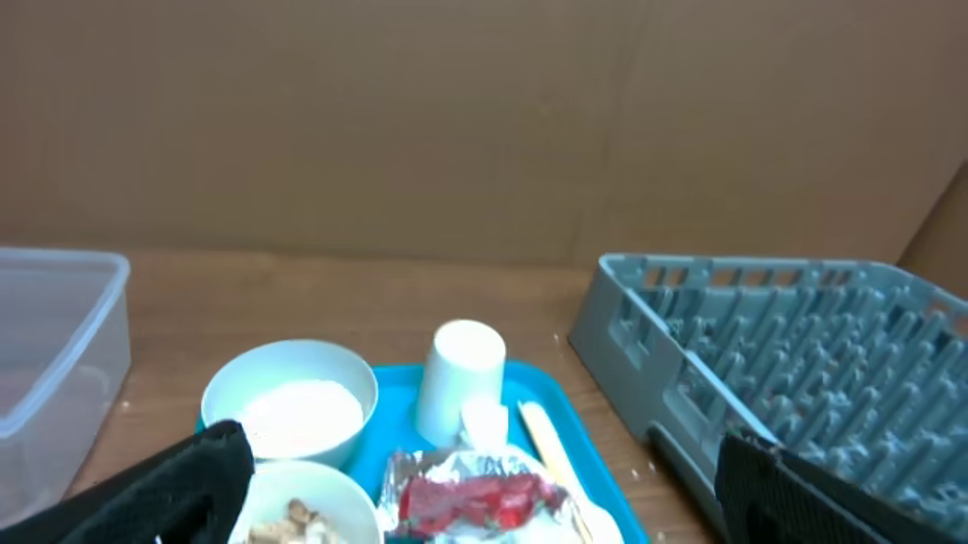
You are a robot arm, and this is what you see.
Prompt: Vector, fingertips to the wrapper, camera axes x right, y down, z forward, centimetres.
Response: (-1.1, 9.9, 19.5)

